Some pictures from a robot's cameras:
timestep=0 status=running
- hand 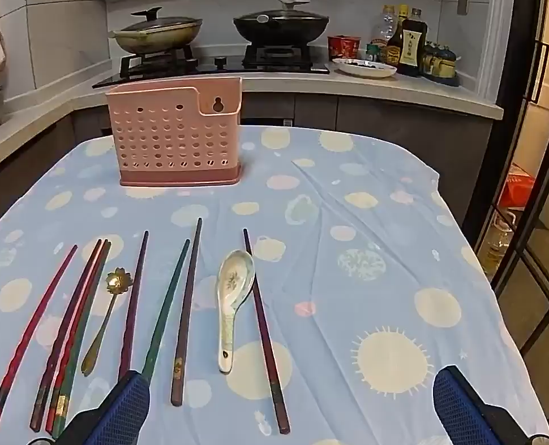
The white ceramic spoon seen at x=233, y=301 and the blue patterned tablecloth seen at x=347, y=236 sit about 160 mm from each other.
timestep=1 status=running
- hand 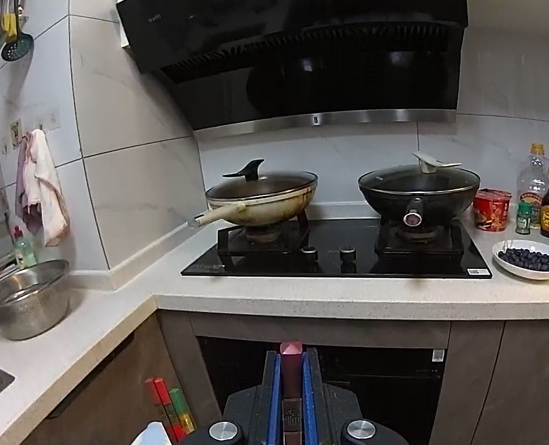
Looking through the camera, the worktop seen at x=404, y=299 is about 630 mm away.
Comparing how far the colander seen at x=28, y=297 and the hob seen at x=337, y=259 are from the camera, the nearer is the colander.
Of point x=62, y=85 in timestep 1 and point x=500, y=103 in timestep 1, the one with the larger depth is point x=500, y=103 in timestep 1.
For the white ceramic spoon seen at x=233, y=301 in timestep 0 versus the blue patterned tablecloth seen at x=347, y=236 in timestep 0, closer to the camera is the white ceramic spoon.
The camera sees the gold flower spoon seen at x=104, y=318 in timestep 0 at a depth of 288 mm.
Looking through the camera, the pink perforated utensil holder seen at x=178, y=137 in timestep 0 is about 459 mm away.
